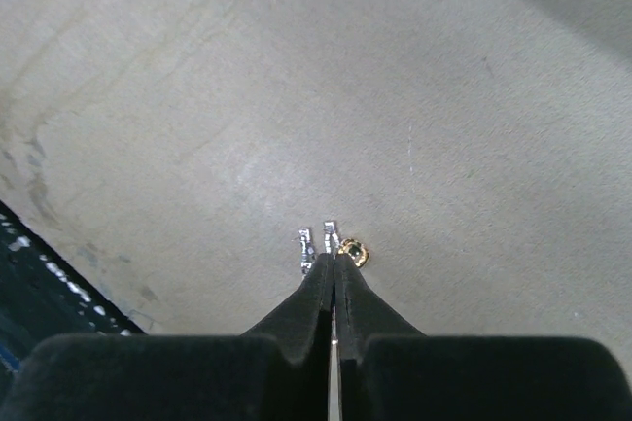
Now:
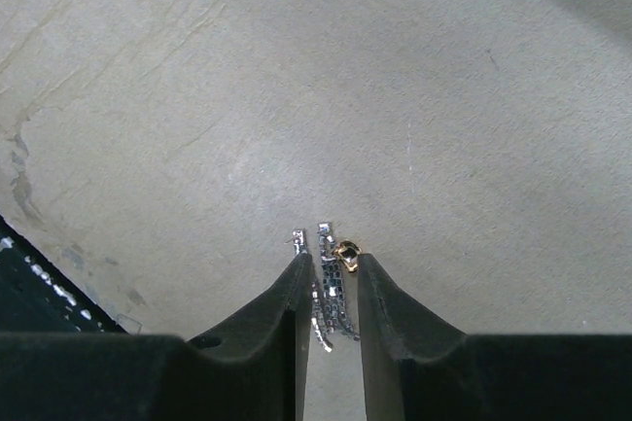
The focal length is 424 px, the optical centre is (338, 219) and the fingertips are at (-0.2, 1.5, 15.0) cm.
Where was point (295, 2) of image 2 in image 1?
[301, 13]
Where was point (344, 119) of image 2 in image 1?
[348, 122]
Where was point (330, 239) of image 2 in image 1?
[335, 237]
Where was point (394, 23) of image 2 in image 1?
[395, 33]
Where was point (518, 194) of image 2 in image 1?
[513, 194]
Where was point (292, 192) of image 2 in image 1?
[298, 192]
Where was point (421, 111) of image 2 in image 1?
[421, 115]
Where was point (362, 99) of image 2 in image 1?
[365, 104]
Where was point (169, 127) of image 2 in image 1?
[181, 131]
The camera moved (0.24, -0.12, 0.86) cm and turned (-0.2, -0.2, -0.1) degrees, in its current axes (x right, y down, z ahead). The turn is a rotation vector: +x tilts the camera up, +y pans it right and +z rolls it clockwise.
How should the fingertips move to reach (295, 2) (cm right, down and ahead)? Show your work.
In image 1: (301, 13)
Lens distortion: small
With the camera's turn undone = (301, 13) rotated by (0.2, 0.2, 0.1) degrees = (303, 11)
Shift in y = 11 - 2 = 9 px, too small to triangulate
Estimated depth ≈ 15.0 cm
Right of the camera = (x - centre x) × depth / focal length = (295 - 338) × 15.0 / 424 = -1.5 cm
Down from the camera = (y - centre y) × depth / focal length = (2 - 219) × 15.0 / 424 = -7.7 cm
From the fingertips = (right, down, depth) - fingertips = (-1.5, -7.7, 15.0) - (-0.2, 1.5, 15.0) = (-1.3, -9.2, 0.0) cm
Between the fingers? no
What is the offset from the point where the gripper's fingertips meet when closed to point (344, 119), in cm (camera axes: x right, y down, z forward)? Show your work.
In image 1: (348, 122)
Lens distortion: small
With the camera's turn undone = (348, 122) rotated by (0.2, 0.2, 0.1) degrees = (350, 120)
Shift in x = 350 - 344 = 6 px, too small to triangulate
Estimated depth ≈ 15.3 cm
Right of the camera = (x - centre x) × depth / focal length = (344 - 338) × 15.3 / 424 = 0.2 cm
Down from the camera = (y - centre y) × depth / focal length = (119 - 219) × 15.3 / 424 = -3.6 cm
From the fingertips = (right, down, depth) - fingertips = (0.2, -3.6, 15.3) - (-0.2, 1.5, 15.0) = (0.4, -5.1, 0.3) cm
Between the fingers? no
